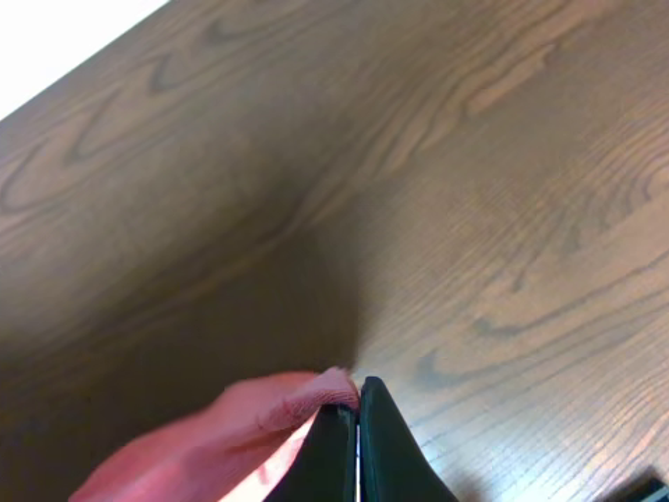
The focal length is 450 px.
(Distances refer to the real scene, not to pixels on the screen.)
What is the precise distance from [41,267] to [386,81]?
0.462 m

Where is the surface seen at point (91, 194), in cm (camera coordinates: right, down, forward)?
(-29.1, -6.8, 55.3)

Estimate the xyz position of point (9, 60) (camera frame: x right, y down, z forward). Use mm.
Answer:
(-357, -209, 508)

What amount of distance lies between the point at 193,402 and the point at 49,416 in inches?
6.80

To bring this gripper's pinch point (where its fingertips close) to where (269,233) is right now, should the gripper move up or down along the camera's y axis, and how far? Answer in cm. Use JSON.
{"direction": "up", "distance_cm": 5.4}

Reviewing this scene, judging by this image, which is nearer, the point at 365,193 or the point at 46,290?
the point at 365,193

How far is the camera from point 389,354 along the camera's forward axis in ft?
1.528

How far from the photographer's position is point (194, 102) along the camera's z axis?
0.547 m

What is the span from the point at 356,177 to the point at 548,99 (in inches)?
8.78

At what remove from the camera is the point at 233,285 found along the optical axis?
50.6cm

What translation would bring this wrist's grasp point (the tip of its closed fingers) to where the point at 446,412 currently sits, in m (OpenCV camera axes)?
(0.109, 0.127, 0.353)

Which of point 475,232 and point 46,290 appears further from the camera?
point 46,290

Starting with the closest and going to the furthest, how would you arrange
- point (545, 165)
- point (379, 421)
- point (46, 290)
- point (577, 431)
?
point (379, 421)
point (577, 431)
point (545, 165)
point (46, 290)

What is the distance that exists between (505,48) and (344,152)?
212 millimetres

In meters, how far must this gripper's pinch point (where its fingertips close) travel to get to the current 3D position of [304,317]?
0.395

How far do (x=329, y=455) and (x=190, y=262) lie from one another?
48.3 centimetres

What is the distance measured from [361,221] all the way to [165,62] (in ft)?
1.045

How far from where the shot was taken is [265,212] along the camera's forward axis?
511 mm

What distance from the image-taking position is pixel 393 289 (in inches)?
18.67

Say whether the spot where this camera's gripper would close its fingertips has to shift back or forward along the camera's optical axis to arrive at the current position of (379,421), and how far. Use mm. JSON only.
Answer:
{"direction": "back", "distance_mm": 22}

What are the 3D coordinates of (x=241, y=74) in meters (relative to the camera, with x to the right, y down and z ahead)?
(-0.110, -0.210, 0.541)

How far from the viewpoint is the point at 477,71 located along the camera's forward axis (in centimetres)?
49.2

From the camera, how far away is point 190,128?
21.37 inches

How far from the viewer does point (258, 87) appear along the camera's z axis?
53.6 centimetres

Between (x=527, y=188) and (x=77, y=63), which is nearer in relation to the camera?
(x=527, y=188)

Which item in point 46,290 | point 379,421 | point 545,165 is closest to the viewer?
point 379,421

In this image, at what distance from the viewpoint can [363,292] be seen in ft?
1.573
